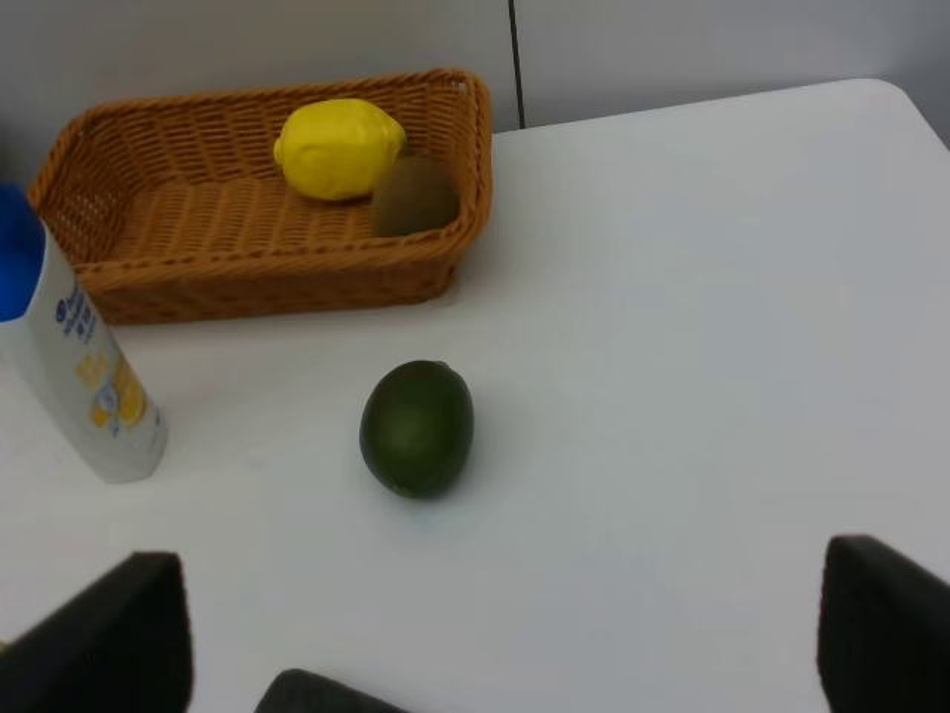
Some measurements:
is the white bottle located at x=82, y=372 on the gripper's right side no
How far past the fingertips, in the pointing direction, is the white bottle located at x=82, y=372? 29.2 centimetres
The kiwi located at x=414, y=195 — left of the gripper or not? yes
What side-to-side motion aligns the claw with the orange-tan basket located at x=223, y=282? left by 13.5 centimetres
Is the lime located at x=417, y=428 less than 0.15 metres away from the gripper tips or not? no
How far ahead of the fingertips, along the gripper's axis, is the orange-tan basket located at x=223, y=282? 39.6 centimetres
